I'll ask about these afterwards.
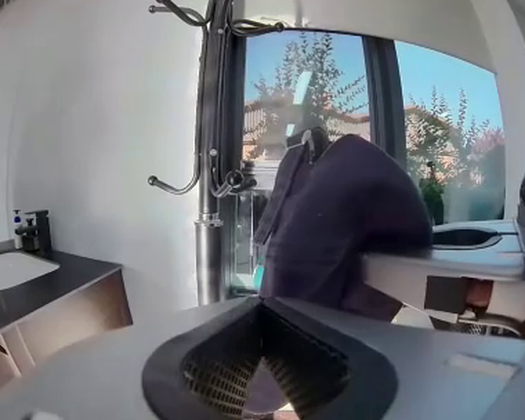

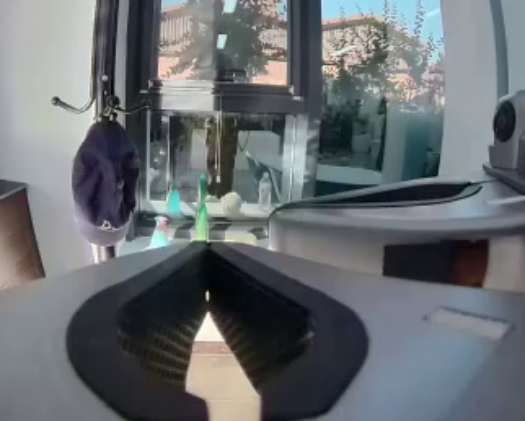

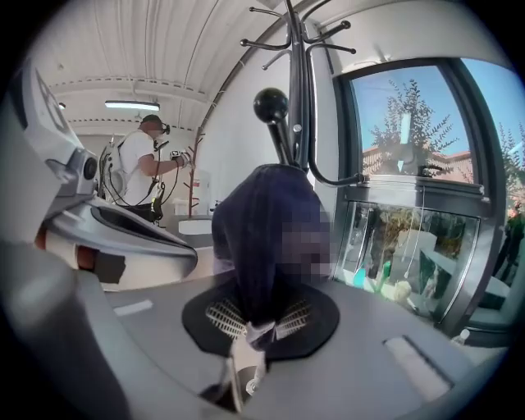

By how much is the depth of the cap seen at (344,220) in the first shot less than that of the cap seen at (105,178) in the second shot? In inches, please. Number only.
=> 9.0
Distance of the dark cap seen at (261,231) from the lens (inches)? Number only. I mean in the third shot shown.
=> 3.4
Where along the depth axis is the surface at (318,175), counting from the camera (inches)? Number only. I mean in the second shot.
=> 46.9
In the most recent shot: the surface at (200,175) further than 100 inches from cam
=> No
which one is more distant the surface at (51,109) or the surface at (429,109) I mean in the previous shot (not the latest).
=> surface at (429,109)
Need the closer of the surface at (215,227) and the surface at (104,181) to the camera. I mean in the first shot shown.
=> surface at (215,227)
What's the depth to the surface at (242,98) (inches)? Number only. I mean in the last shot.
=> 39.3
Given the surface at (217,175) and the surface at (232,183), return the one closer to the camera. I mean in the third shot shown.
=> surface at (232,183)
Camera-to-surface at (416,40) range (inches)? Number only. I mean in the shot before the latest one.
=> 41.2
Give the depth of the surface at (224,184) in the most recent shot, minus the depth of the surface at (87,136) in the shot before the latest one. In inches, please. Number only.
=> 32.5
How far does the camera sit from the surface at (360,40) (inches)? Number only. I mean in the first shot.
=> 31.5
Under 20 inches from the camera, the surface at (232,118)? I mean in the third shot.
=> No
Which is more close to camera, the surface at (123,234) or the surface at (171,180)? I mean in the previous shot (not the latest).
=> surface at (123,234)
